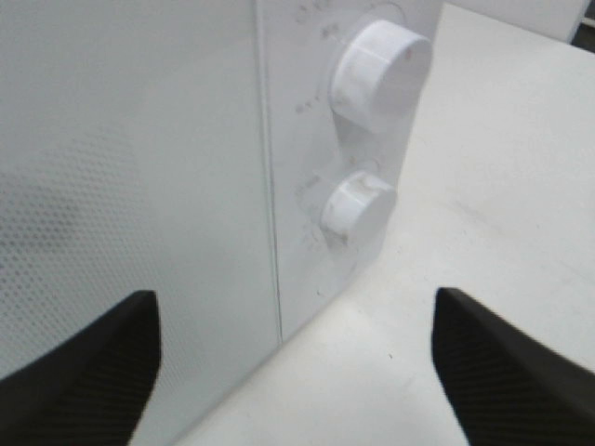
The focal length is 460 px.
| the surface at [349, 378] / the surface at [539, 90] distance | 43 centimeters |
| depth at the surface at [442, 412] | 10 centimeters |
| front-most of the surface at [402, 372], the surface at [457, 96] | the surface at [402, 372] |
| depth to the surface at [539, 90] | 55 centimeters |
